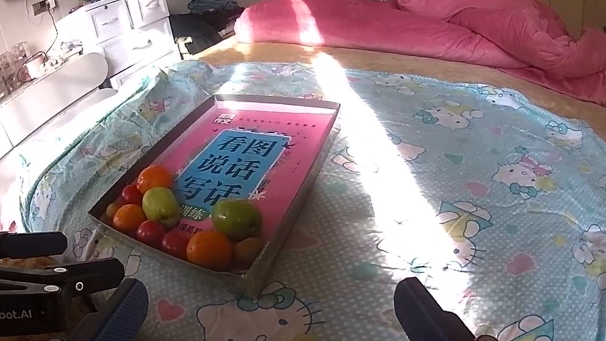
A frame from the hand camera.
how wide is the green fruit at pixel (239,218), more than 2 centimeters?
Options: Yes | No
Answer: Yes
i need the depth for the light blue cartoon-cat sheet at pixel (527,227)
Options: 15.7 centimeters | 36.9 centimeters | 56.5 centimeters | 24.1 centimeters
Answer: 24.1 centimeters
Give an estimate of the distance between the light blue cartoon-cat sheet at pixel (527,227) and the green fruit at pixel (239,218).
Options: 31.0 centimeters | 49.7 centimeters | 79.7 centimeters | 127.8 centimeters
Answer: 31.0 centimeters
